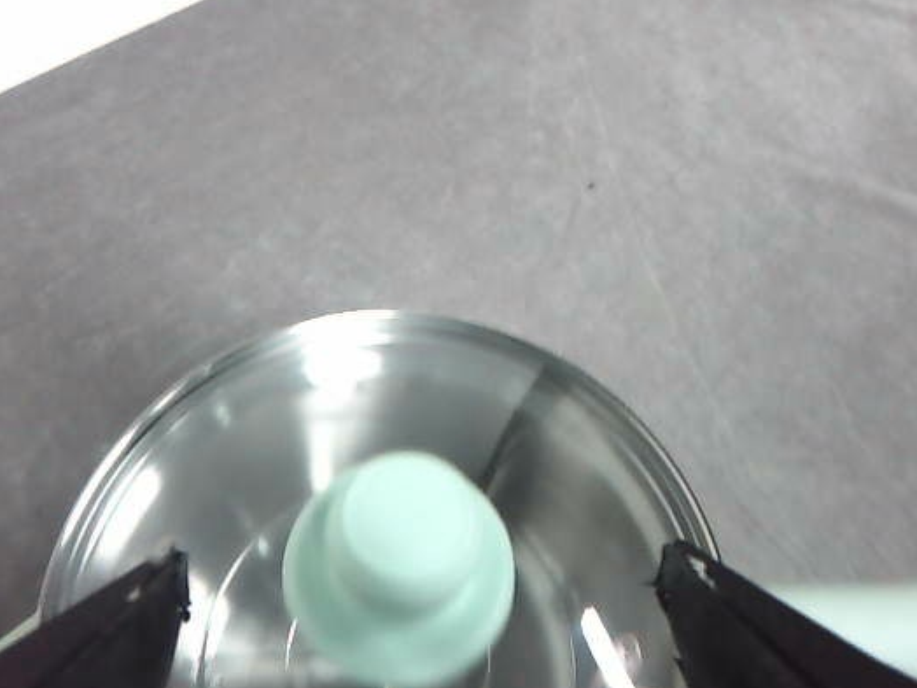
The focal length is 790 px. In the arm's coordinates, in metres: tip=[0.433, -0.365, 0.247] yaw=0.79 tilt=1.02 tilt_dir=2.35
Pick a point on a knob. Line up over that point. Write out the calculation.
Knob: at (398, 561)
Spot straight below the gripper: (427, 664)
Error right in the image ≈ -0.006 m
Error up in the image ≈ 0.012 m
Image right, in the arm's axes = (cos(yaw), sin(yaw)) = (cos(0.79), sin(0.79)) = (0.704, 0.710)
Image up, in the arm's axes = (-sin(yaw), cos(yaw)) = (-0.710, 0.704)
Move = error right × image right + error up × image up = -0.006 × (0.704, 0.710) + 0.012 × (-0.710, 0.704) = (-0.013, 0.004) m
New position = tip + move = (0.433, -0.365) + (-0.013, 0.004) = (0.420, -0.361) m
Length of the move = √((-0.013)² + 0.004²) = 0.014 m
Lined up to begin with (within 0.02 m)? 0.014 < 0.02, so yes
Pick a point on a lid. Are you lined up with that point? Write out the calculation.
Lid: at (238, 466)
Spot straight below the gripper: (427, 664)
Error right in the image ≈ -0.051 m
Error up in the image ≈ 0.062 m
Image right, in the arm's axes = (cos(yaw), sin(yaw)) = (cos(0.79), sin(0.79)) = (0.704, 0.710)
Image up, in the arm's axes = (-sin(yaw), cos(yaw)) = (-0.710, 0.704)
Move = error right × image right + error up × image up = -0.051 × (0.704, 0.710) + 0.062 × (-0.710, 0.704) = (-0.080, 0.007) m
New position = tip + move = (0.433, -0.365) + (-0.080, 0.007) = (0.353, -0.358) m
Length of the move = √((-0.080)² + 0.007²) = 0.080 m
Lined up (within 0.02 m)? 0.080 ≥ 0.02, so no
